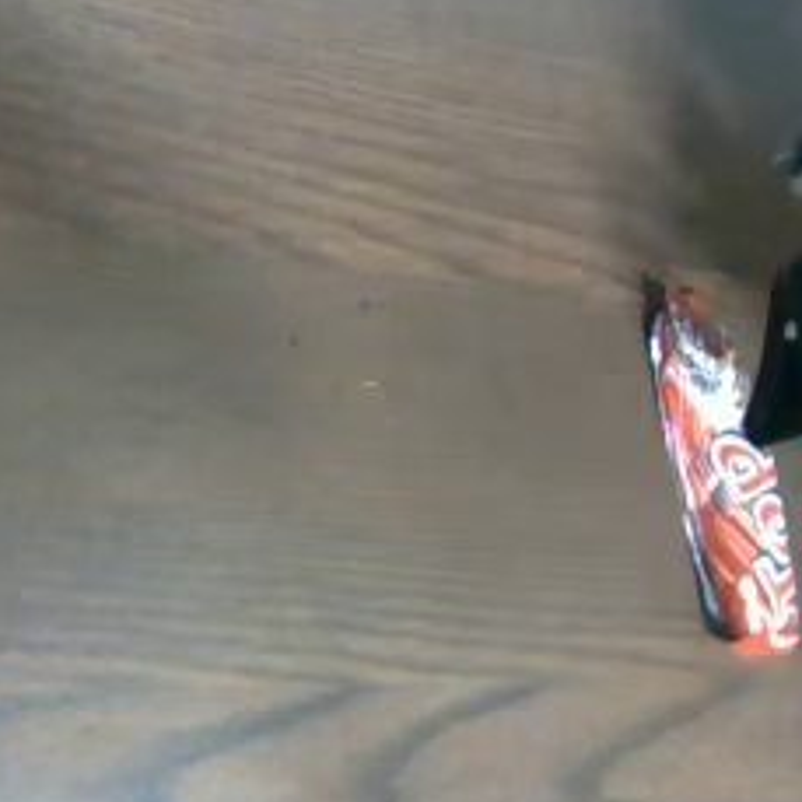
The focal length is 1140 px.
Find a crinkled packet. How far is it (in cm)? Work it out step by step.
Position in the image: (723, 467)
Edge pixels: (683, 288), (765, 657)
Size in pixels = √((765 - 683)² + (657 - 288)²) = 378 px
Actual size ≈ 17.8 cm
Depth = focal length × actual size / size in pixels = 1140 × 17.8 / 378 = 53.7 cm
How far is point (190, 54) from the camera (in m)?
0.503
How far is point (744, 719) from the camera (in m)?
0.518
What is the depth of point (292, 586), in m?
0.462
